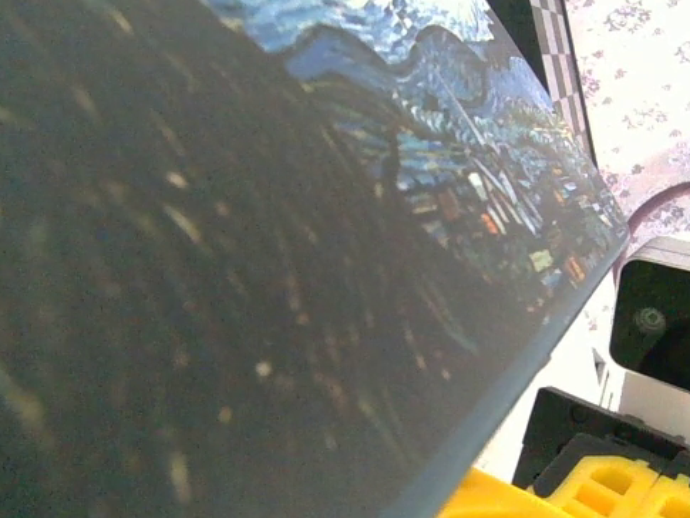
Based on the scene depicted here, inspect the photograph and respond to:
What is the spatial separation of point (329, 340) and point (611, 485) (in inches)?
4.54

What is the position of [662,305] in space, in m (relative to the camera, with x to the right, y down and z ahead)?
(0.088, 0.013, 0.153)

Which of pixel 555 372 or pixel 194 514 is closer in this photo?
pixel 194 514

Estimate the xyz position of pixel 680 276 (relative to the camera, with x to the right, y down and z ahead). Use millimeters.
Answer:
(89, 5, 147)

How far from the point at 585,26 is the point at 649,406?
58.2 centimetres

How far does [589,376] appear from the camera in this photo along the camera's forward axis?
64.1 cm

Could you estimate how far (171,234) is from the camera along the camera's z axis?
49mm

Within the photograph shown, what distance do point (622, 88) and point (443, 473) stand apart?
2.249ft

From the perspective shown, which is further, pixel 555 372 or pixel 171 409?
pixel 555 372

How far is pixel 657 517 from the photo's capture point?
0.124 metres

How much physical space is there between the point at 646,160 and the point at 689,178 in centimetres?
4.9

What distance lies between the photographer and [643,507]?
126mm

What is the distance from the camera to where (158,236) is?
0.048 meters

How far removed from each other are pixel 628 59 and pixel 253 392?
27.64 inches

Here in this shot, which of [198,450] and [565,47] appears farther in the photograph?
[565,47]

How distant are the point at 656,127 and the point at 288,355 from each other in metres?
0.692

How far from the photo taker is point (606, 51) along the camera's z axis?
634 millimetres

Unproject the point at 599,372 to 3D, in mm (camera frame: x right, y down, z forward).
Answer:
(317, 141, 687)

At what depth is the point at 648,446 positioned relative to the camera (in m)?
0.162

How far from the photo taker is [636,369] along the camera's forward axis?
165 mm

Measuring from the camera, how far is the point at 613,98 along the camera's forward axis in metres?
0.639
